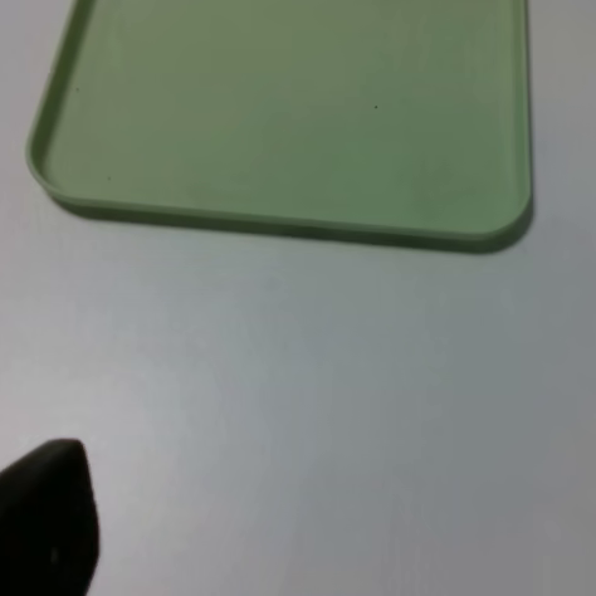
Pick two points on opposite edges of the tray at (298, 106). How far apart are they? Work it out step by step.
Real size ≈ 27.5 cm
Opposite edges: (37, 122), (529, 122)
Apparent size = 529 - 37 = 492 px
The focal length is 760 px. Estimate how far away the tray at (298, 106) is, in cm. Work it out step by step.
Depth = focal length × real size / apparent size = 760 × 27.5 / 492 = 42.5 cm
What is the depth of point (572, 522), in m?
0.349
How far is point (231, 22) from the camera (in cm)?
46.8
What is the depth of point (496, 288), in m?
0.400
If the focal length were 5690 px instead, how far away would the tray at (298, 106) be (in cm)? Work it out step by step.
Depth = focal length × real size / apparent size = 5690 × 27.5 / 492 = 318.0 cm
